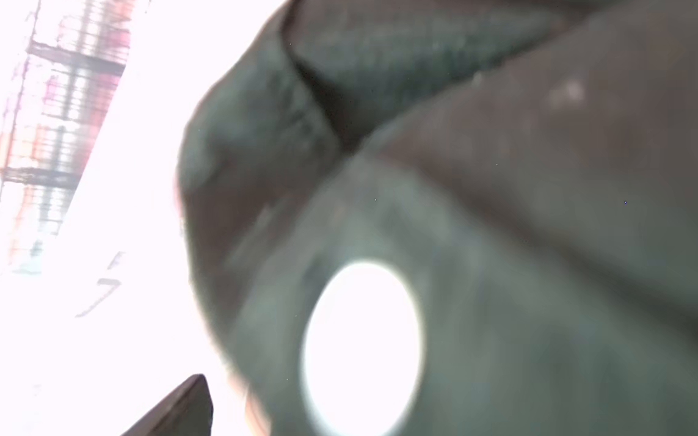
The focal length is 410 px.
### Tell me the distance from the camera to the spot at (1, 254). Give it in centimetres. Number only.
57.3

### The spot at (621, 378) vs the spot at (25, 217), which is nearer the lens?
spot at (621, 378)

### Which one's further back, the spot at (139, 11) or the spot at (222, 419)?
spot at (139, 11)

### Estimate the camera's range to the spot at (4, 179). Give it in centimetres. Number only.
56.3

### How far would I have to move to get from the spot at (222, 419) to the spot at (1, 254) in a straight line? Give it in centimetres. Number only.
41.9

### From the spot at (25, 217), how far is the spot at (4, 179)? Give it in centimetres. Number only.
4.9

